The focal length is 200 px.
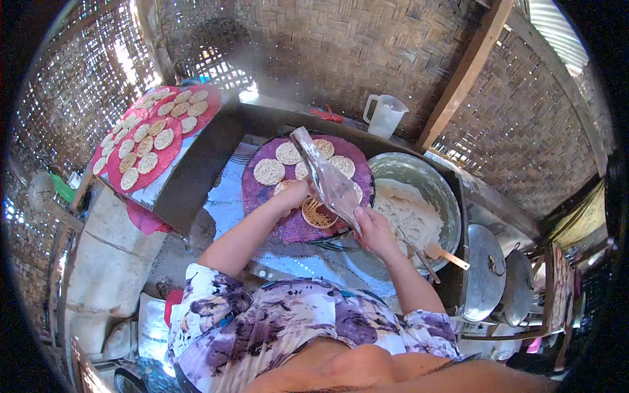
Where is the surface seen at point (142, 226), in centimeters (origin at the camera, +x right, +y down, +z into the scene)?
(-69.9, 11.7, 58.8)

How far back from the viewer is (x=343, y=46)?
0.546 m

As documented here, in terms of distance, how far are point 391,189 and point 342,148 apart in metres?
0.278

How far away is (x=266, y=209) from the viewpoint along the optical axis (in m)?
0.359

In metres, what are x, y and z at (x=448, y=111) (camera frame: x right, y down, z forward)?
(0.464, -0.299, 0.536)

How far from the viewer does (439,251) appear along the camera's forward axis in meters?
0.531

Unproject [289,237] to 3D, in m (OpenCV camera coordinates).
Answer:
(-0.056, 0.090, 0.442)

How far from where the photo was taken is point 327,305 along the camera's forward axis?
0.288 meters

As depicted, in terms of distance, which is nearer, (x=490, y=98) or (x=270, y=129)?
(x=490, y=98)

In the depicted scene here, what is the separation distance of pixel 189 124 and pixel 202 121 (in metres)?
0.045

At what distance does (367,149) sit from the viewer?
0.739m

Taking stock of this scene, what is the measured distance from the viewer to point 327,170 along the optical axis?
0.355 meters

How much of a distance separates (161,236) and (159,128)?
111.5 cm

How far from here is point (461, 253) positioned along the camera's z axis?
495mm

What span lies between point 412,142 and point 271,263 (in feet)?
2.467

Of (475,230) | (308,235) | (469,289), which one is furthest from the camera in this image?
(475,230)

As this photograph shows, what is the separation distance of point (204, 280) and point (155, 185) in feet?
1.178

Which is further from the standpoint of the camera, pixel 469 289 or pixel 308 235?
pixel 469 289

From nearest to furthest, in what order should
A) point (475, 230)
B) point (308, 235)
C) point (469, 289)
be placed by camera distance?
point (308, 235), point (469, 289), point (475, 230)

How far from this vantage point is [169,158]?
0.481 meters

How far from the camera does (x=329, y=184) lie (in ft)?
1.156

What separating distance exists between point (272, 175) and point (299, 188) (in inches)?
6.08

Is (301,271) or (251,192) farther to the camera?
(301,271)
